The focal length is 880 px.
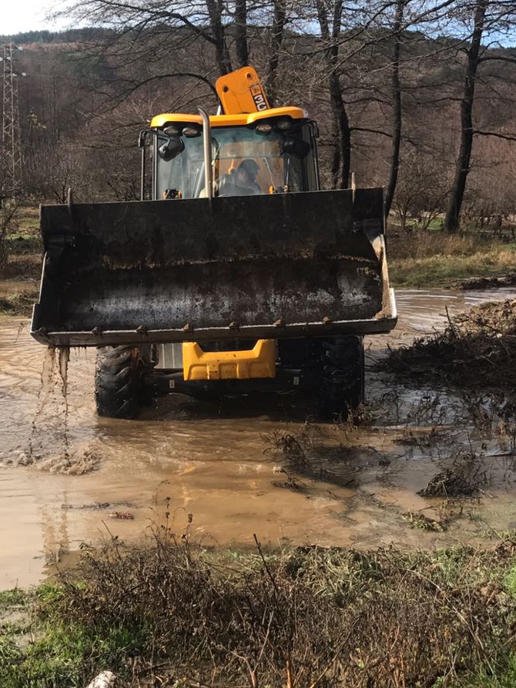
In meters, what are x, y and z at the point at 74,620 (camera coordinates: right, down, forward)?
(-0.86, 1.30, 4.08)

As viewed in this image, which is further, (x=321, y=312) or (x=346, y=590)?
(x=321, y=312)

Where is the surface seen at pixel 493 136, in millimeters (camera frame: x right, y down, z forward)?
(7626, -6752, 29178)

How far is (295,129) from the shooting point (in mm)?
8606

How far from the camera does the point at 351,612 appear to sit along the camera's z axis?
12.7 feet

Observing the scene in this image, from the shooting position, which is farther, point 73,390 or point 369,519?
point 73,390

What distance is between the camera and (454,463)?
6883 millimetres

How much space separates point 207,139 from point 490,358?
423 centimetres

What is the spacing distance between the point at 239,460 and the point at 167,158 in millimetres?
3260

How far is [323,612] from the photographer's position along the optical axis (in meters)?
3.88

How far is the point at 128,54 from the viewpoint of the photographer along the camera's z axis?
21.9m

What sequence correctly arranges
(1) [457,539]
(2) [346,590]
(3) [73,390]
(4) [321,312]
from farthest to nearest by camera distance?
(3) [73,390] → (4) [321,312] → (1) [457,539] → (2) [346,590]

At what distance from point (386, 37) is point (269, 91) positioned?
1123cm

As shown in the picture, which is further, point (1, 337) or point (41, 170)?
point (41, 170)

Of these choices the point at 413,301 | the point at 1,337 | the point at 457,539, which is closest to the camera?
the point at 457,539

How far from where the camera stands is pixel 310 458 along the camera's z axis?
7.06 metres

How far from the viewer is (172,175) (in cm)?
864

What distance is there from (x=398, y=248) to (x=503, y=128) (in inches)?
373

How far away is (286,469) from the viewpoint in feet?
22.3

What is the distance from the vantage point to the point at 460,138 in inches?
1136

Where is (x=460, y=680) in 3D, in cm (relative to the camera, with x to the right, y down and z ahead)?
(73, 122, 323)

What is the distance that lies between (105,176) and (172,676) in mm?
22296

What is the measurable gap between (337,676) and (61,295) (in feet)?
16.1
